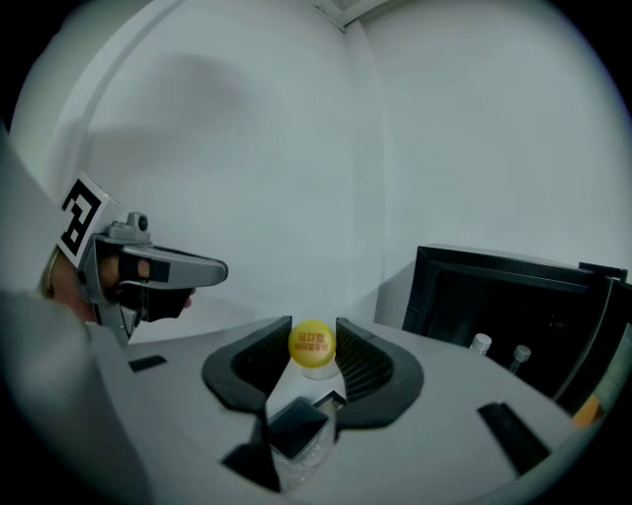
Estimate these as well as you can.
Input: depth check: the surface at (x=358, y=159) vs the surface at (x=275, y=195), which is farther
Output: the surface at (x=358, y=159)
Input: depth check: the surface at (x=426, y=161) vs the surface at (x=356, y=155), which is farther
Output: the surface at (x=356, y=155)
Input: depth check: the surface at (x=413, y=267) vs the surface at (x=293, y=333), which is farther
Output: the surface at (x=413, y=267)
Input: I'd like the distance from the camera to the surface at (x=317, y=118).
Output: 46.1 centimeters
